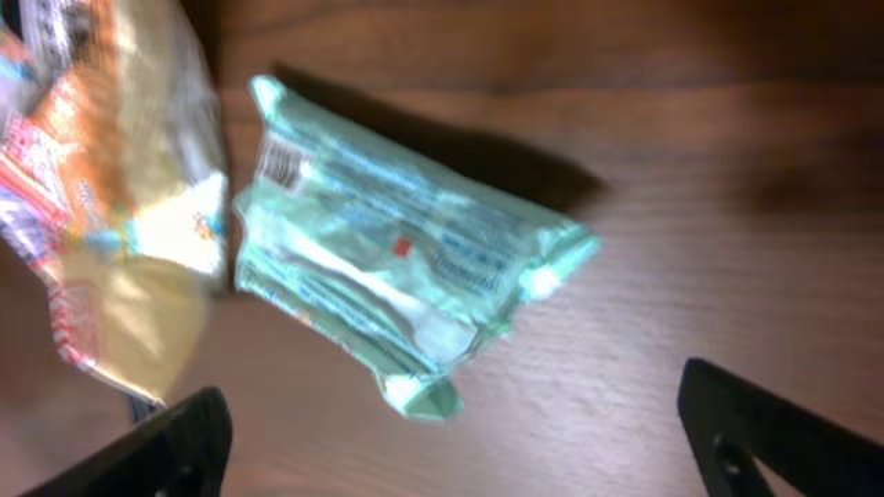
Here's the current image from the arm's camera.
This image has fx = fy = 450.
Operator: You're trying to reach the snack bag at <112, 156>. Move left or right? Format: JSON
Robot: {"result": "left"}
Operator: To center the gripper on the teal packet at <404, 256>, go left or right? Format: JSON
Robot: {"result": "left"}
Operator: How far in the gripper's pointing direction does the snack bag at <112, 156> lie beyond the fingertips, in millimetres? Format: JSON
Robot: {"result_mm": 75}
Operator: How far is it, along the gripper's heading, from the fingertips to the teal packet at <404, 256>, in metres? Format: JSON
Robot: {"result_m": 0.046}
